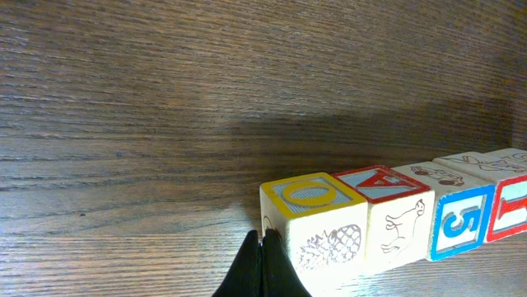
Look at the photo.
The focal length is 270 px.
camera-to-cube near (464,192) distance ... 0.104 meters
measured fingertip distance to the pale wooden block near (399,198) ... 0.051 meters
required vertical TCP shift to the cube near (464,192), wrist frame ... 0.011 meters up
lateral correction for the cube near (464,192) ... Right
